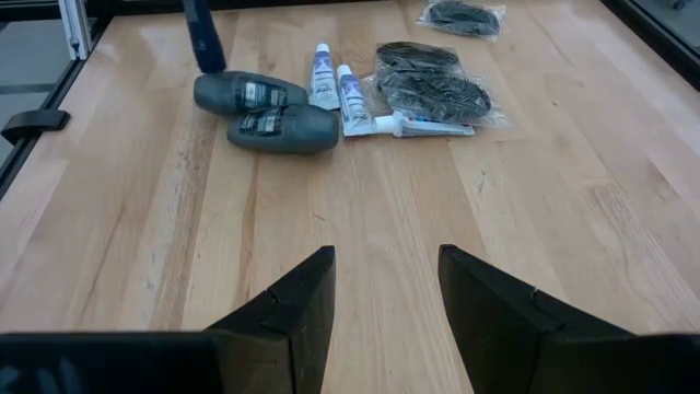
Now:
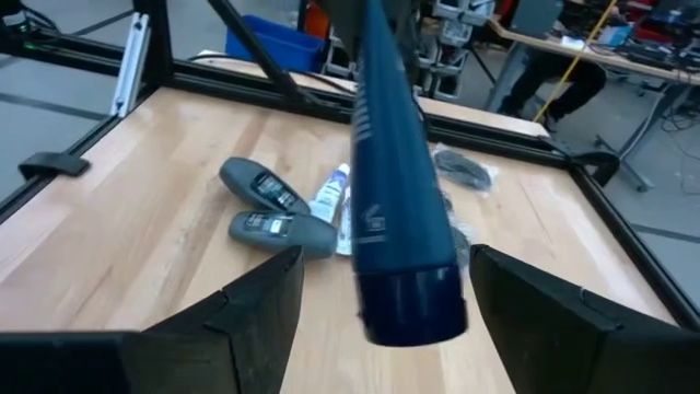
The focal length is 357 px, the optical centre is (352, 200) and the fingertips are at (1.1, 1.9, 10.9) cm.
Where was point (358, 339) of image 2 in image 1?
[382, 213]
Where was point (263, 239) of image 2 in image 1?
[262, 140]
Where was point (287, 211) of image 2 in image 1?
[280, 106]
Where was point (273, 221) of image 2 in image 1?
[267, 119]
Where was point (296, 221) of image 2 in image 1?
[291, 115]
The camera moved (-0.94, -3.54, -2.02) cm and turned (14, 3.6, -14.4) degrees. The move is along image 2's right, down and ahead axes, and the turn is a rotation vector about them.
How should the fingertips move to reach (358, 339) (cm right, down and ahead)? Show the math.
In image 1: (382, 213)
Lens distortion: small
Corrected for the turn = (382, 213) rotated by (-14, -3.6, 14.4) degrees = (345, 306)
Disparity in y = 306 − 339 = -33 px
Pixels from centre = 306 − 200 = 106 px
Depth = (focal length × move down − pixels from centre × move ahead) / disparity = (357 × (-3.54) − 106 × (-2.02)) / (-33) = (-1263.78 − (-214.12)) / (-33) = -1049.66 / (-33) = 31.8 cm
Right of the camera = (x − centre x) × depth / focal length = (358 − 352) × 31.8 / 357 = 0.5 cm
Down from the camera = (y − centre y) × depth / focal length = (339 − 200) × 31.8 / 357 = 12.4 cm
Offset = (right, down, depth) − fingertips = (0.5, 12.4, 31.8) − (1.1, 1.9, 10.9) = (-0.6, 10.5, 20.9) cm
Would closing now pinch that exact spot? no
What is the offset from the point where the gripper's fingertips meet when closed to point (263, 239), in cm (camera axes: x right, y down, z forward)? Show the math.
In image 1: (262, 140)
Lens distortion: small
Corrected for the turn = (262, 140) rotated by (-14, -3.6, 14.4) degrees = (247, 203)
Disparity in y = 203 − 239 = -36 px
Pixels from centre = 203 − 200 = 3 px
Depth = (focal length × move down − pixels from centre × move ahead) / disparity = (357 × (-3.54) − 3 × (-2.02)) / (-36) = (-1263.78 − (-6.06)) / (-36) = -1257.72 / (-36) = 34.9 cm
Right of the camera = (x − centre x) × depth / focal length = (263 − 352) × 34.9 / 357 = -8.7 cm
Down from the camera = (y − centre y) × depth / focal length = (239 − 200) × 34.9 / 357 = 3.8 cm
Offset = (right, down, depth) − fingertips = (-8.7, 3.8, 34.9) − (1.1, 1.9, 10.9) = (-9.8, 1.9, 24.0) cm
Would closing now pinch that exact spot? no
